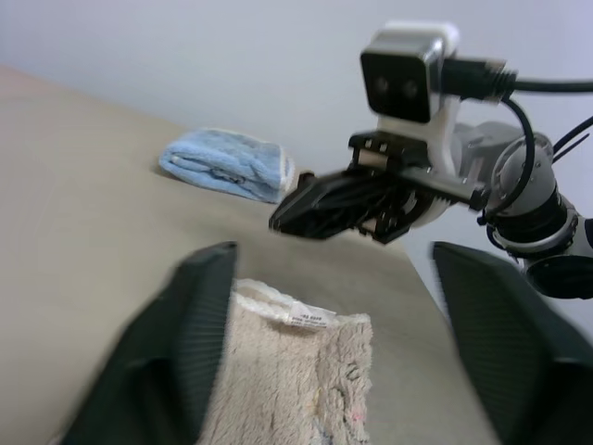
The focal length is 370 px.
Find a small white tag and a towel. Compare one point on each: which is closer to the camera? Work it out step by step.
Small white tag: at (303, 315), depth ~ 23.7 cm
Towel: at (244, 166), depth ~ 42.0 cm
Comparison: 23.7 < 42.0
Answer: small white tag
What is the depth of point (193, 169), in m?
0.410
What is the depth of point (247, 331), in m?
0.217
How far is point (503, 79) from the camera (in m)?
0.174
